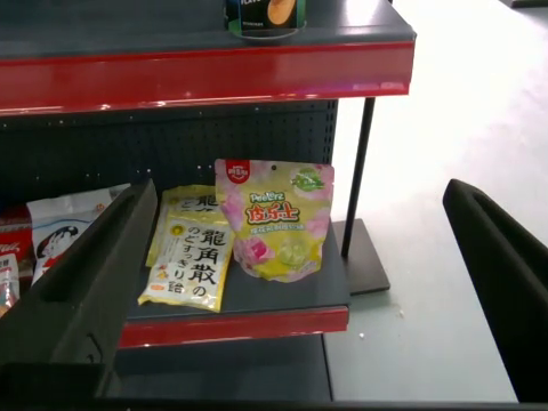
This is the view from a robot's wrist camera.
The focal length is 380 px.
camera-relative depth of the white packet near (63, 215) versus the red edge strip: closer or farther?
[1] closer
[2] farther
[2]
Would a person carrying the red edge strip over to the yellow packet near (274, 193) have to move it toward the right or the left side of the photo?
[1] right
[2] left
[1]
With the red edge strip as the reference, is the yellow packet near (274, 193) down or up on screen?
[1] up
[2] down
[2]
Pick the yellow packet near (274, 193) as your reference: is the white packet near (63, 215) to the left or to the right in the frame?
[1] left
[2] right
[1]
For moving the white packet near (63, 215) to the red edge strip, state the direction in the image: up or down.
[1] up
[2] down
[1]
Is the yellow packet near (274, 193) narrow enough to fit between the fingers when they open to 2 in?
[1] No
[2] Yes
[1]
